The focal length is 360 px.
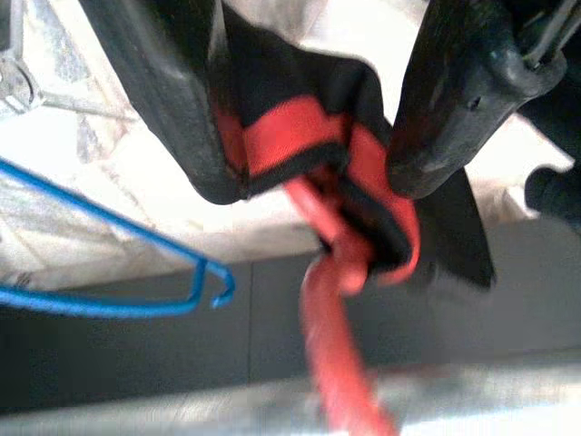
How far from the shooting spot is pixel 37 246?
1108 mm

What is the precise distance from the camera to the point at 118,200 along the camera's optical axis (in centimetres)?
102.1

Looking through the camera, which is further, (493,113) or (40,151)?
(40,151)

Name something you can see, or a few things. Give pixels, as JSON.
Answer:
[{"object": "red collar", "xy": [364, 154]}]

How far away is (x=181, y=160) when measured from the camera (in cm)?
7.4

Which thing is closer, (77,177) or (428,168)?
(428,168)

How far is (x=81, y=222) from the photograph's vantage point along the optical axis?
1.062 metres

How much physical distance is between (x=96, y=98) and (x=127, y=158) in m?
0.161

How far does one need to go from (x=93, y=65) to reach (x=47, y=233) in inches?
21.93

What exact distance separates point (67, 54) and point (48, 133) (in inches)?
8.30

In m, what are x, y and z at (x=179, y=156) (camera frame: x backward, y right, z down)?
(-0.072, -0.022, -0.013)

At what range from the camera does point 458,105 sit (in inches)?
2.47

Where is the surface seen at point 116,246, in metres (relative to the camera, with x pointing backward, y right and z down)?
(-1.135, -0.545, 0.071)

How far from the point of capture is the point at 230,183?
83 millimetres

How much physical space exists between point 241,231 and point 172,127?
1073mm

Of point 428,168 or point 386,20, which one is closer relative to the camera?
point 428,168

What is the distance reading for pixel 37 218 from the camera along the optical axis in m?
1.040

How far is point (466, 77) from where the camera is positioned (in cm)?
6.0
